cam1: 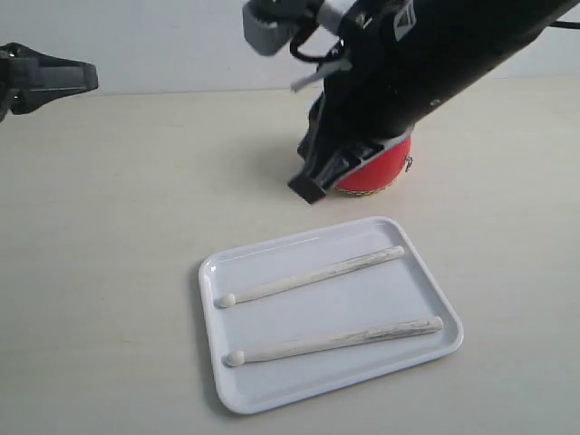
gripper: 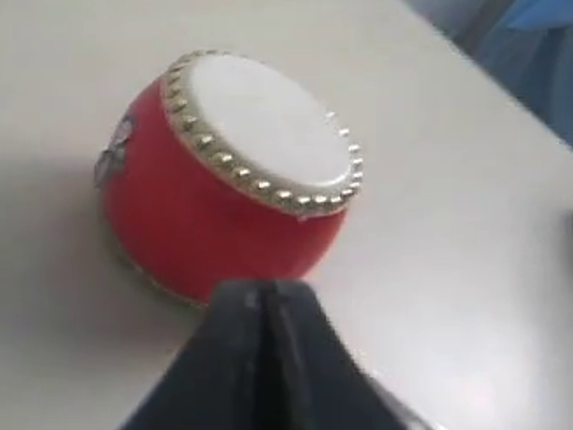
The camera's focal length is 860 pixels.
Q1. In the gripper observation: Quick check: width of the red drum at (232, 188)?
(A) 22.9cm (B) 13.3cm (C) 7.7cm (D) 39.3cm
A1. B

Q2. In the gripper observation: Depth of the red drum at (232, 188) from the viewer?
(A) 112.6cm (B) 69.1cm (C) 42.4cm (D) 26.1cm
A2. C

